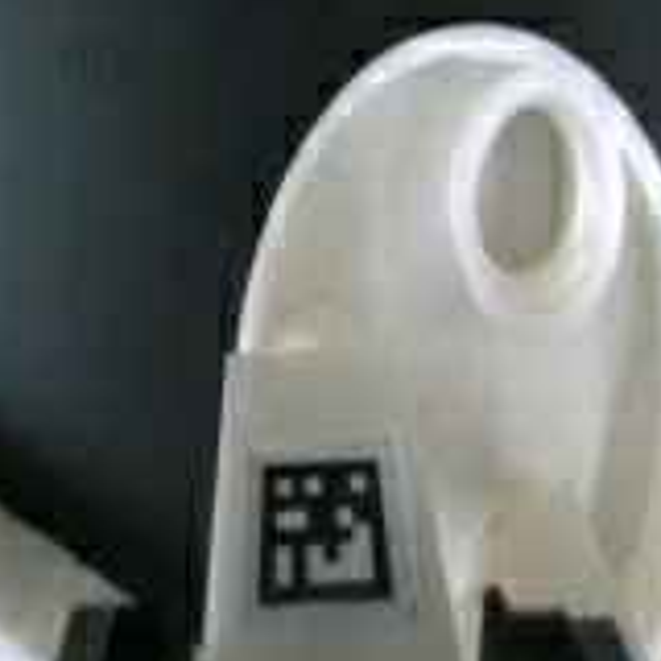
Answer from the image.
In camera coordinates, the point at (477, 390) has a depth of 164 mm.
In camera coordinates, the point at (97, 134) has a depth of 173 mm.
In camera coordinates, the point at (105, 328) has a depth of 180 mm.
